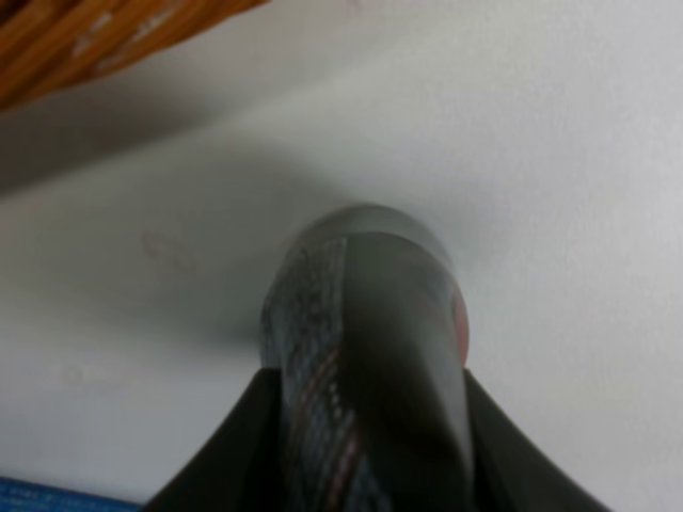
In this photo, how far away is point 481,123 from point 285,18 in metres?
0.055

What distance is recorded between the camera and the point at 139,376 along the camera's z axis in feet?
0.631

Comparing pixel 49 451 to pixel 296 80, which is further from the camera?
pixel 49 451

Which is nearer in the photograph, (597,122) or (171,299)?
(597,122)

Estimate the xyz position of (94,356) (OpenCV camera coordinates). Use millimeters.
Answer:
(-72, 29, 191)

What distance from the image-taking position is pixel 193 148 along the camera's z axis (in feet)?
0.556

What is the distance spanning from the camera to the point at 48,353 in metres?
0.192

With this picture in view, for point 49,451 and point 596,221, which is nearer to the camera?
point 596,221

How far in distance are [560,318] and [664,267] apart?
0.029m

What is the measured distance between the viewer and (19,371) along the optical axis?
19.5cm

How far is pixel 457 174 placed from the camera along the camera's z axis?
0.544ft

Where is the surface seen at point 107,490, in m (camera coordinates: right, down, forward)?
(-0.074, 0.073, 0.206)

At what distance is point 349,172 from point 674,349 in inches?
3.95

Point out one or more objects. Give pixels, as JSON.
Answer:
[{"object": "dark bottle", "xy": [369, 341]}]

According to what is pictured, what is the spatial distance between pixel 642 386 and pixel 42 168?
0.175m

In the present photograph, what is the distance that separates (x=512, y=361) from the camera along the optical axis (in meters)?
0.181

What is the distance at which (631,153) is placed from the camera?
16.1 cm

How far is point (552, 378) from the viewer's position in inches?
7.14
